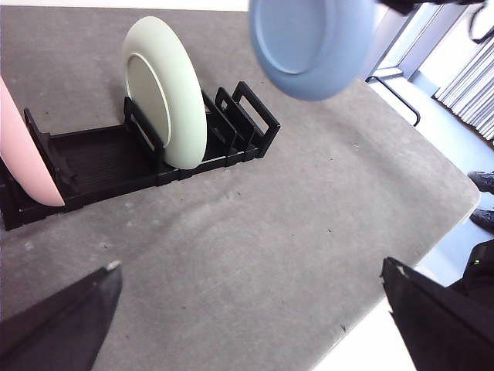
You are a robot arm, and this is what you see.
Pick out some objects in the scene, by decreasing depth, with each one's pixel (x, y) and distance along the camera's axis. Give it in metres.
- black dish rack: [86, 167], 0.485 m
- pink plate: [18, 151], 0.304 m

